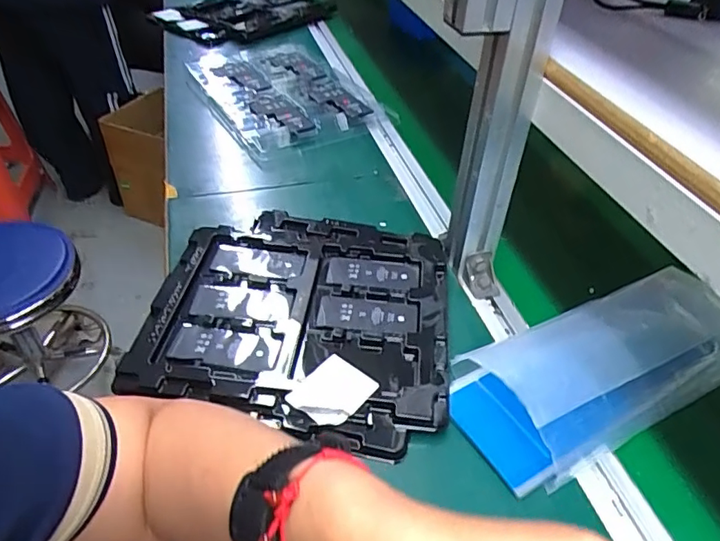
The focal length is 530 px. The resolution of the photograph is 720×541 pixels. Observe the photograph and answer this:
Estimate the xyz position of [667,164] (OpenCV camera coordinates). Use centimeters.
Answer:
(19.4, -6.7, 33.5)

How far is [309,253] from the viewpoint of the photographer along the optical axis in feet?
1.812

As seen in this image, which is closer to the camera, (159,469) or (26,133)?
(159,469)

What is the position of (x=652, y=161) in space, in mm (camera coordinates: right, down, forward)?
(190, -70, 344)

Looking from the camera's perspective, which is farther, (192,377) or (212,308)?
(212,308)

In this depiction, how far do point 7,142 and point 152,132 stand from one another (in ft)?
2.012

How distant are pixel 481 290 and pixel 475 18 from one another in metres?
0.264

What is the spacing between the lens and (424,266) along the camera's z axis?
1.812ft

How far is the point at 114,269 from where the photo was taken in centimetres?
156.7

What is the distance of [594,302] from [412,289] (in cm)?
17.3

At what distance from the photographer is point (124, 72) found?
154.4 cm

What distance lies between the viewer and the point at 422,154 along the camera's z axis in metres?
1.454

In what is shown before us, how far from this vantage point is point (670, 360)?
0.427 m

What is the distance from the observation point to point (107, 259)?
158.3cm

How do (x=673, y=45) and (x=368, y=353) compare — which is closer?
(x=368, y=353)

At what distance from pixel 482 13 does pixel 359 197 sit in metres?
0.319

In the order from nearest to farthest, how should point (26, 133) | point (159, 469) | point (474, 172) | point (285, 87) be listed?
point (159, 469) → point (474, 172) → point (285, 87) → point (26, 133)

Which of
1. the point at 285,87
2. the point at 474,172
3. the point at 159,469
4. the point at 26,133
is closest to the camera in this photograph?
the point at 159,469

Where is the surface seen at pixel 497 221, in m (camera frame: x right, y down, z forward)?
(0.137, -0.048, 0.530)

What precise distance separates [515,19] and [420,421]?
313 millimetres

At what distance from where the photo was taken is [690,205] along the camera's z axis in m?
0.323

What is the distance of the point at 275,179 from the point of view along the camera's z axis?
2.259 ft

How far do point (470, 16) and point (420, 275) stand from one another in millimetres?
246
